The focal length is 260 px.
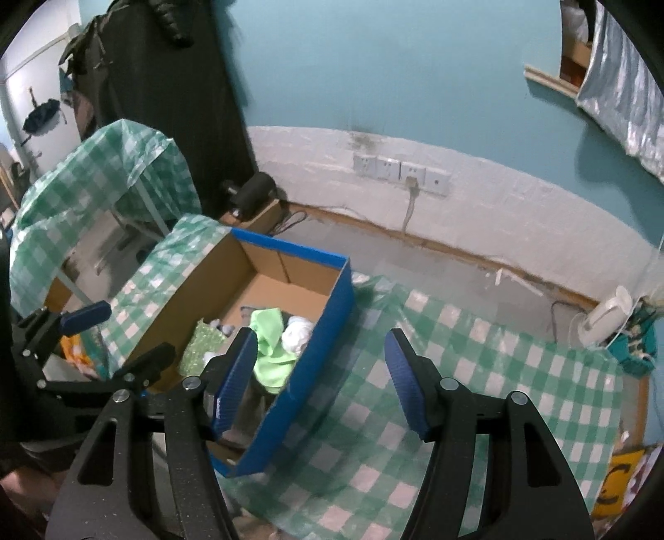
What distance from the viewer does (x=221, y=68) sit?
72.1cm

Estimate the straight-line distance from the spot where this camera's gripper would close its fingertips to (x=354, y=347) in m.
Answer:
0.250

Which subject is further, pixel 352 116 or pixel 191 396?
pixel 352 116

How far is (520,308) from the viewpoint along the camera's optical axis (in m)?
0.729

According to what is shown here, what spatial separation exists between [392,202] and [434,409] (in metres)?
0.918

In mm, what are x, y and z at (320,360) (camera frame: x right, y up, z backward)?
(-1, -125, -336)

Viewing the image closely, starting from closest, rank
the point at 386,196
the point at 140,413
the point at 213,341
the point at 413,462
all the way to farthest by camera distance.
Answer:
1. the point at 140,413
2. the point at 413,462
3. the point at 213,341
4. the point at 386,196

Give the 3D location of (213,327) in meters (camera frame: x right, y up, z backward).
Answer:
(-0.168, -0.091, -0.369)

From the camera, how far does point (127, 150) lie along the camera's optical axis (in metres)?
0.444

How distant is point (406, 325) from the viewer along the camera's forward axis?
1.217ft

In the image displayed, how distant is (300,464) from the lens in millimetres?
258

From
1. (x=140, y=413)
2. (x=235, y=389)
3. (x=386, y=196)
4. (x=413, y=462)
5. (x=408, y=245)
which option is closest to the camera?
(x=140, y=413)

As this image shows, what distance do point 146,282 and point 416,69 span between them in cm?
90.0

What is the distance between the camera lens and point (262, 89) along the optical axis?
2.571 ft

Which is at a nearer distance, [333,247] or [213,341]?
[213,341]

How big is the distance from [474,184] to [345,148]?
18.11 inches

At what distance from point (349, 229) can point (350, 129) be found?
0.434 m

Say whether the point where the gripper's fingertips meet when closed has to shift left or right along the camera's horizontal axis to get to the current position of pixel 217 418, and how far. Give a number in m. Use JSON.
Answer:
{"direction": "left", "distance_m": 0.034}

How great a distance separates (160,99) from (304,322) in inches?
34.88

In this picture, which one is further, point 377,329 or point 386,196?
point 386,196

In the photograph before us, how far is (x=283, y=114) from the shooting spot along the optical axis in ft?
2.750

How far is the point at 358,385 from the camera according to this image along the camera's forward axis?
322 mm

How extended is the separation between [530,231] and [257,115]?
112.7 centimetres

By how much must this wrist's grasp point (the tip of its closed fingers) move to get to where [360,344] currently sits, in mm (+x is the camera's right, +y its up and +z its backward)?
(57, -74, -231)

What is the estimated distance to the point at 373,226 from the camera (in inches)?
40.93

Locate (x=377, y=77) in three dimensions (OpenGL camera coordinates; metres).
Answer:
(0.165, 0.560, -0.585)

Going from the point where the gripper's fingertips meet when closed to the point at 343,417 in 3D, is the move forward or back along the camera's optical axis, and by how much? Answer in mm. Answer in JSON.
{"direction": "forward", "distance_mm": 167}
